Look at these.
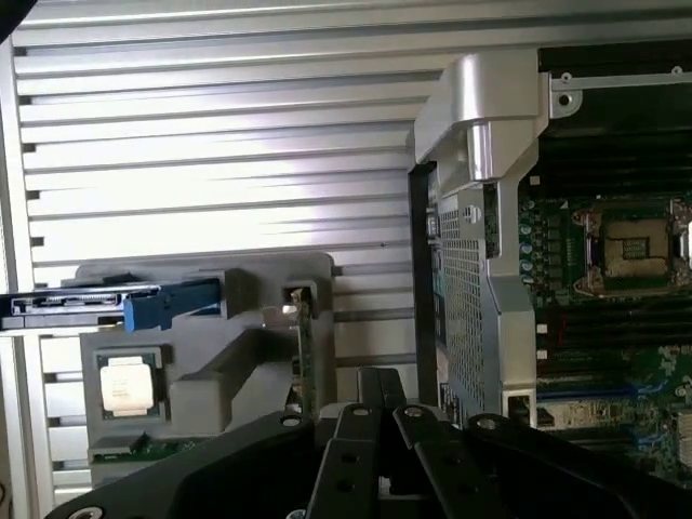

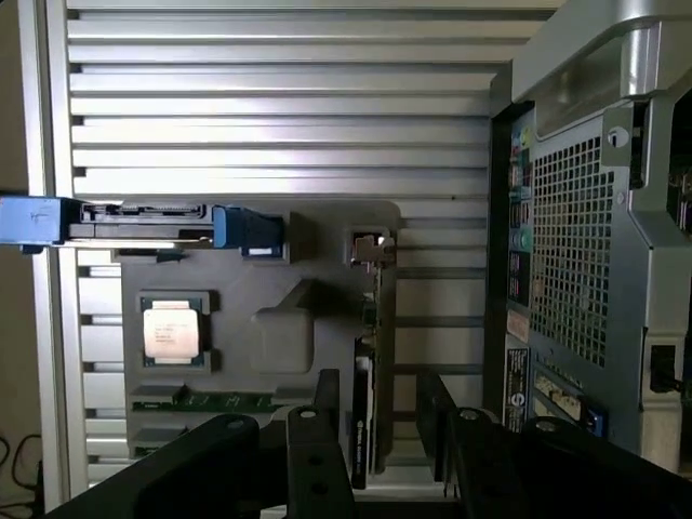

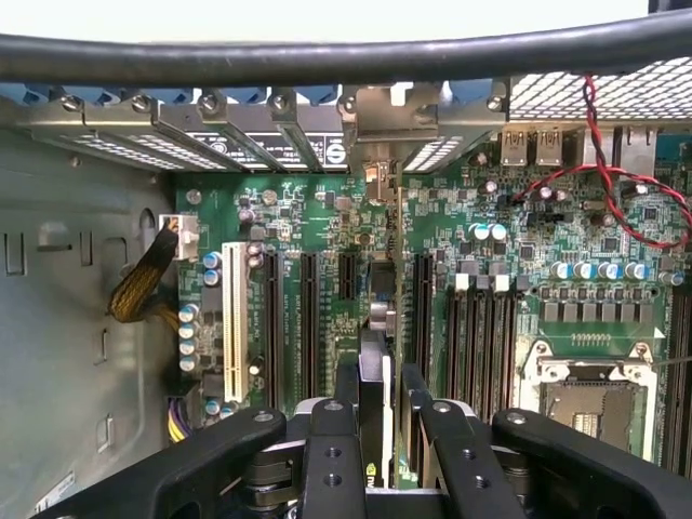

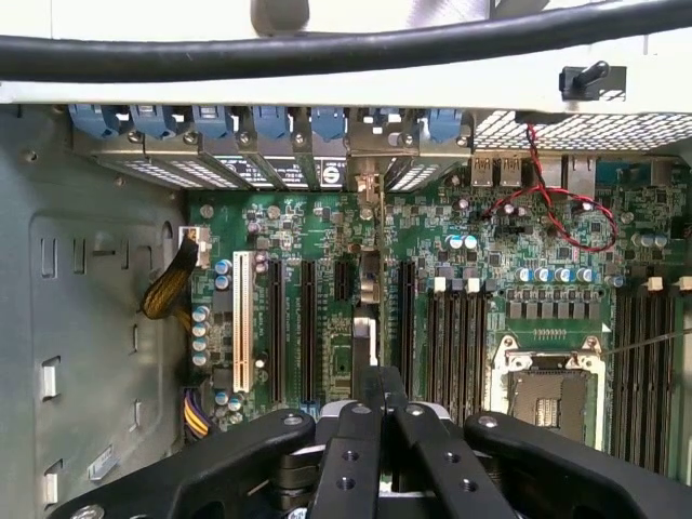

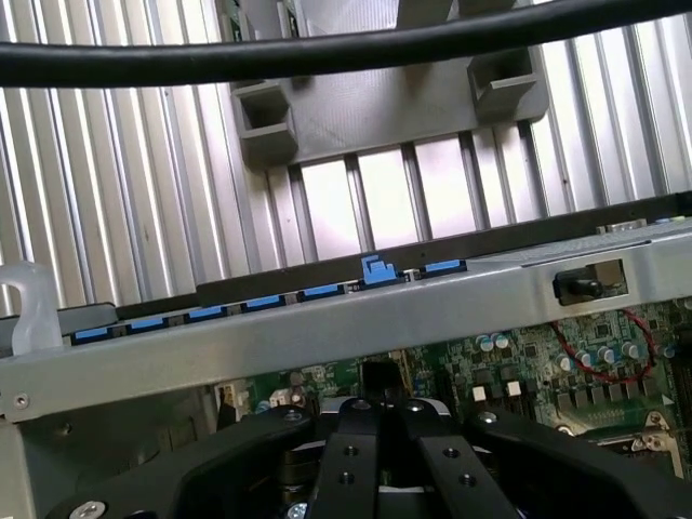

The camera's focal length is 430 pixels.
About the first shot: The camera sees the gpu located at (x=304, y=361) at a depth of 29.1 cm.
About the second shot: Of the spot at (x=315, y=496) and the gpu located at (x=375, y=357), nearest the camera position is the spot at (x=315, y=496).
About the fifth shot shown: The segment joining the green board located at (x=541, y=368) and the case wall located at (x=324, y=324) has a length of 19.9 cm.
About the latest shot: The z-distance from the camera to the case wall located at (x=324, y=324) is 11.7 cm.
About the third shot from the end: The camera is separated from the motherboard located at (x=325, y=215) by 23.4 cm.
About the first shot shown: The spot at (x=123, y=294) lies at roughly 21.3 cm from the camera.
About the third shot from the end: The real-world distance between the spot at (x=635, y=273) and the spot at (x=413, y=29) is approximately 20.8 cm.
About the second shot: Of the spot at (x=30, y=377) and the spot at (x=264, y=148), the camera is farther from the spot at (x=30, y=377).
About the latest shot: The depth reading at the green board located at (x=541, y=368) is 26.3 cm.
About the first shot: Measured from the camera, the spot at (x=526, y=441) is 9.7 cm away.
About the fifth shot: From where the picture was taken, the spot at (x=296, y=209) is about 29.2 cm away.
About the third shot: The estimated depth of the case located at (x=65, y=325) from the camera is 15.8 cm.
